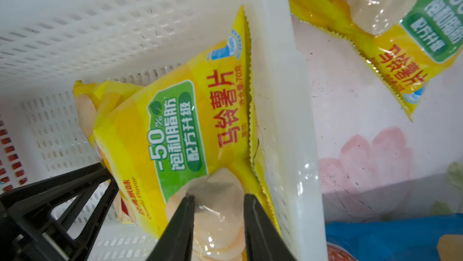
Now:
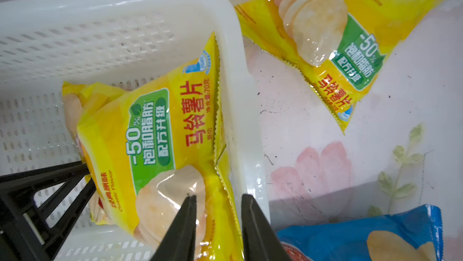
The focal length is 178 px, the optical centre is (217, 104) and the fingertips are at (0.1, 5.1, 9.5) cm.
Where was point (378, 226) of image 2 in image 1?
[451, 228]
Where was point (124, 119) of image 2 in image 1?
[144, 120]
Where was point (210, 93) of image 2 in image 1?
[243, 82]
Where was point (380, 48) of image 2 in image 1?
out of view
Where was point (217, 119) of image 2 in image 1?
[251, 112]
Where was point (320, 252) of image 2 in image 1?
[374, 257]
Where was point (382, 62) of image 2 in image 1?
out of view
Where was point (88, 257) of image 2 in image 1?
[124, 248]
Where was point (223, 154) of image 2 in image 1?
[258, 152]
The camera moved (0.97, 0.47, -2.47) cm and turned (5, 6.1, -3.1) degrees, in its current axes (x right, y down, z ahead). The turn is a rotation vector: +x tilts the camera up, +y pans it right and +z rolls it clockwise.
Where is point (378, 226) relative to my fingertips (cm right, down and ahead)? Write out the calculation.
In image 1: (451, 228)
Lens distortion: small
Without the rotation = (451, 228) rotated by (-5, -6.1, 3.1) degrees = (411, 247)
Shift in x = 411 − 378 = 33 px
Pixels from centre = 411 − 217 = 194 px
Depth = (focal length × move right − pixels from centre × move ahead) ÷ shift = (178 × 0.97 − 194 × (-2.47)) ÷ 33 = (172.66 − (-479.18)) ÷ 33 = 651.84 ÷ 33 = 19.8 cm
Right of the camera ≈ 18.0 cm
Down from the camera ≈ 12.7 cm
Offset = (right, down, depth) − fingertips = (18.0, 12.7, 19.8) − (0.1, 5.1, 9.5) = (17.9, 7.6, 10.3) cm
Would closing now pinch that exact spot? no
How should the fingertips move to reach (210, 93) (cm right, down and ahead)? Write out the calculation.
In image 1: (243, 82)
Lens distortion: small
Without the rotation = (243, 82) rotated by (-5, -6.1, 3.1) degrees = (224, 99)
Shift in x = 224 − 210 = 14 px
Pixels from centre = 224 − 217 = 7 px
Depth = (focal length × move right − pixels from centre × move ahead) ÷ shift = (178 × 0.97 − 7 × (-2.47)) ÷ 14 = (172.66 − (-17.29)) ÷ 14 = 189.95 ÷ 14 = 13.6 cm
Right of the camera = (x − centre x) × depth ÷ focal length = (210 − 217) × 13.6 ÷ 178 = -0.5 cm
Down from the camera = (y − centre y) × depth ÷ focal length = (93 − 104) × 13.6 ÷ 178 = -0.8 cm
Offset = (right, down, depth) − fingertips = (-0.5, -0.8, 13.6) − (0.1, 5.1, 9.5) = (-0.6, -5.9, 4.1) cm
Would closing now pinch that exact spot? no
